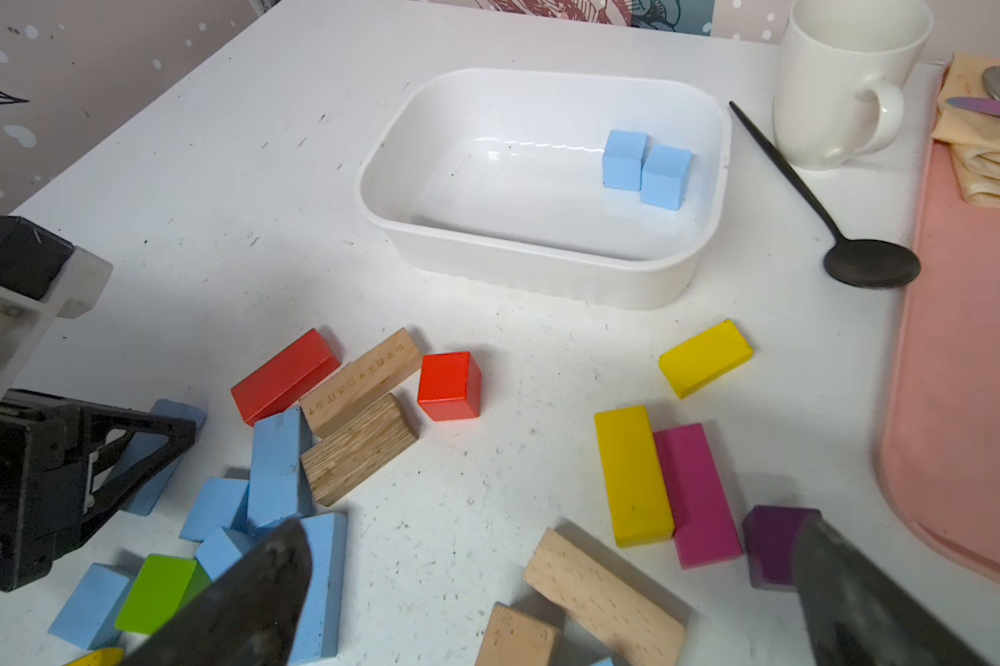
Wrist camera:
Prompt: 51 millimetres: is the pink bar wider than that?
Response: no

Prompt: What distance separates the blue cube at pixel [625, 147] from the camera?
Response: 367 millimetres

